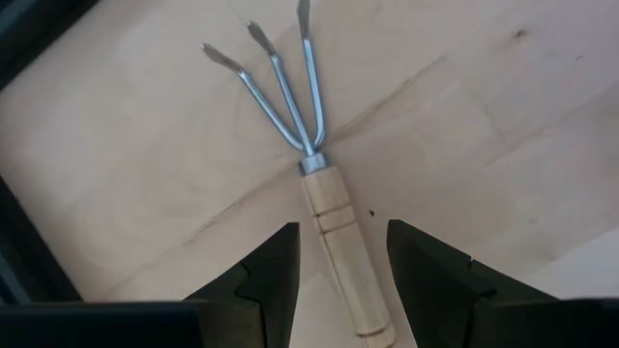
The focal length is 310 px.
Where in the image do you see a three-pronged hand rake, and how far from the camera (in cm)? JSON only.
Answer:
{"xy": [288, 95], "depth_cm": 12.4}

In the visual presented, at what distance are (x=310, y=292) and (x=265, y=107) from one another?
0.079m

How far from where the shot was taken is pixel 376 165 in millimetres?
125

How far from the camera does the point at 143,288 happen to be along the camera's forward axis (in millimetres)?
142

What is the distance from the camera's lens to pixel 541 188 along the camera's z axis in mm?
118

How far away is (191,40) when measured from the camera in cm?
13.0

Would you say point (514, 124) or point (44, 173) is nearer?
point (514, 124)

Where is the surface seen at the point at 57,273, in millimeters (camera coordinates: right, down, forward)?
(-118, 45, 144)

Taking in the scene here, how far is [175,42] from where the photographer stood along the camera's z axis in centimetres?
13.1

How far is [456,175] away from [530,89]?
0.136 feet

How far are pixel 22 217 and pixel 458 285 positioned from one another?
0.605 ft

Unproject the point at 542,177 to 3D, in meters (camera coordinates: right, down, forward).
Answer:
(0.087, 0.000, 0.118)

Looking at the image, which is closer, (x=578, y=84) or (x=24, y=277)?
(x=578, y=84)

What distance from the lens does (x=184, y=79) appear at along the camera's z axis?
132 millimetres

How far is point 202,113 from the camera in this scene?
0.132 meters

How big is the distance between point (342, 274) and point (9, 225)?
153 mm

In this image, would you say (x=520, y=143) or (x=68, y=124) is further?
(x=68, y=124)

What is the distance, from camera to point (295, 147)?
127mm
